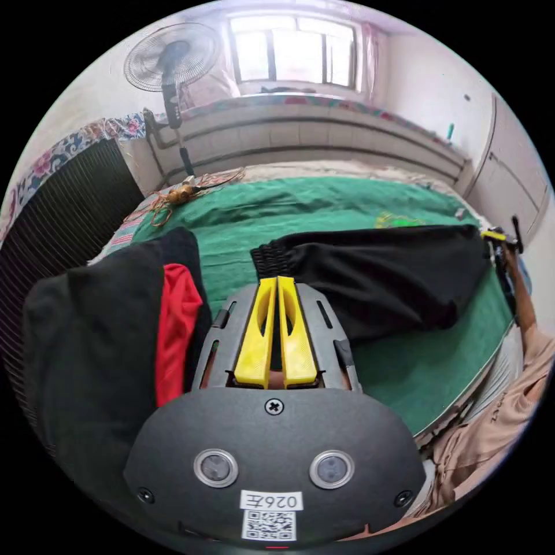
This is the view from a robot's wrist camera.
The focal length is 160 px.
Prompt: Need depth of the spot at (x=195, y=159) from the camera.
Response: 100.6 cm

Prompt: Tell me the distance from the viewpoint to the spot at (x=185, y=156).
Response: 75.1 cm

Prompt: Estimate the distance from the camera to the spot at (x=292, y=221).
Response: 42.8 cm

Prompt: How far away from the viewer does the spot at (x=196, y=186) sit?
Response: 47.9 cm

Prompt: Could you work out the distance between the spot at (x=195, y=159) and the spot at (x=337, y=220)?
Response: 133.8 cm

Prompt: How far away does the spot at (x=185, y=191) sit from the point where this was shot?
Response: 45.3 cm

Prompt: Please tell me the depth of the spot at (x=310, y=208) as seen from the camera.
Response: 45.4 cm

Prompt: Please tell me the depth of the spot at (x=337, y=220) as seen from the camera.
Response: 42.7 cm

